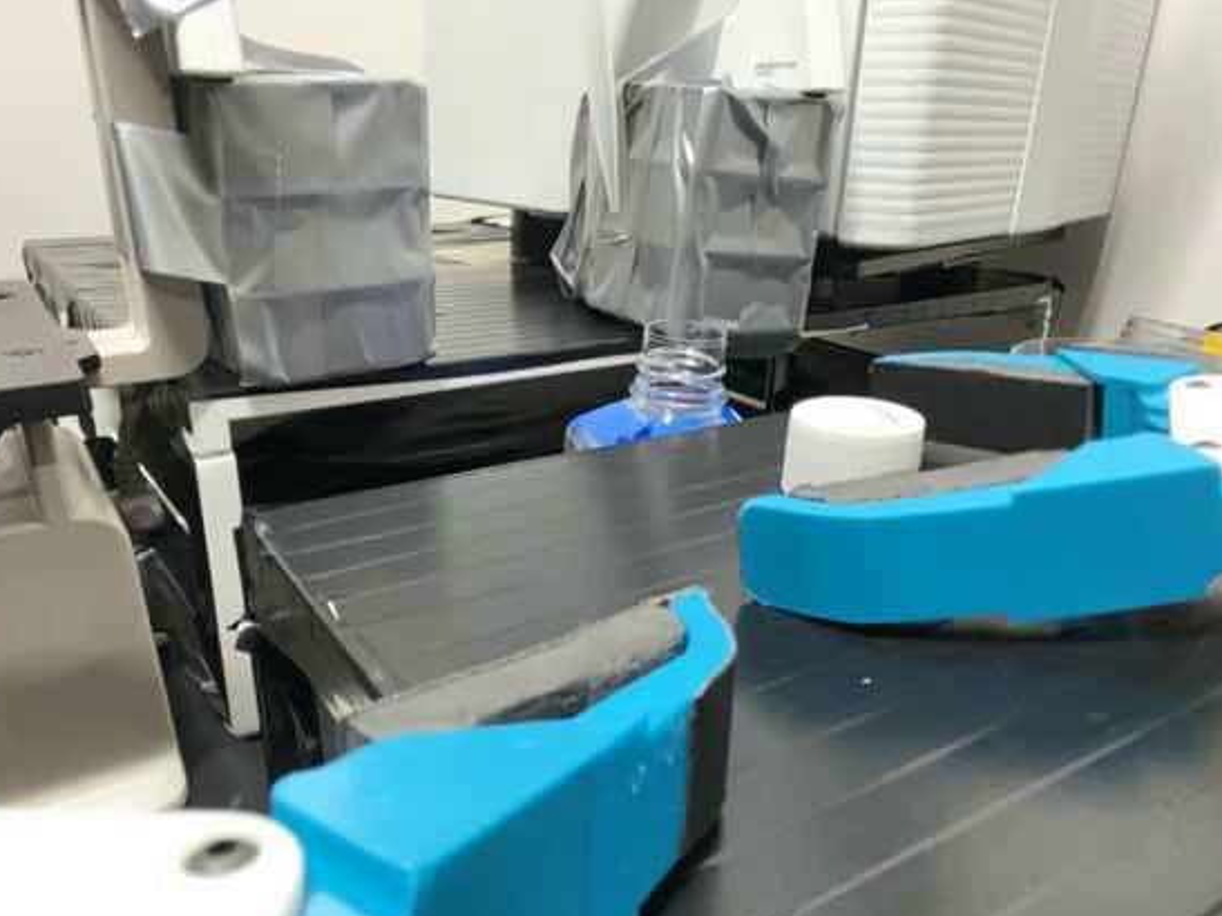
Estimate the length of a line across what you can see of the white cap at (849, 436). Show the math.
True size ~ 3.8 cm
Edge pixels: (787, 448), (923, 423)
Size in the image = sqrt((923 - 787)**2 + (448 - 423)**2) = 138 px
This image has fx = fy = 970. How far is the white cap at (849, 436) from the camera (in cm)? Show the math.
Distance from the camera = focal length * true size / size in the image = 970 * 3.8 / 138 = 26.7 cm
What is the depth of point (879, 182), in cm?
48.5
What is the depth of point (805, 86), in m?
0.44
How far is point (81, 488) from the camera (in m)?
0.35
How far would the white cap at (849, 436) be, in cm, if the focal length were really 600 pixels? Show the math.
Distance from the camera = focal length * true size / size in the image = 600 * 3.8 / 138 = 16.5 cm
